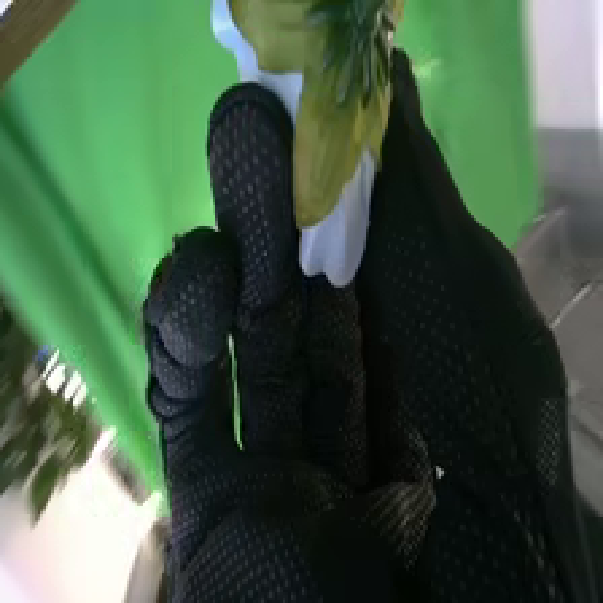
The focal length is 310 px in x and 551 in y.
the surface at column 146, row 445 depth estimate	121.0 cm
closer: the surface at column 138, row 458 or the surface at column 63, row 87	the surface at column 63, row 87
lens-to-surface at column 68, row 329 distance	108.6 cm
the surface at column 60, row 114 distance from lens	96.0 cm
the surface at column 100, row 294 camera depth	110.3 cm
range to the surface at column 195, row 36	98.5 cm
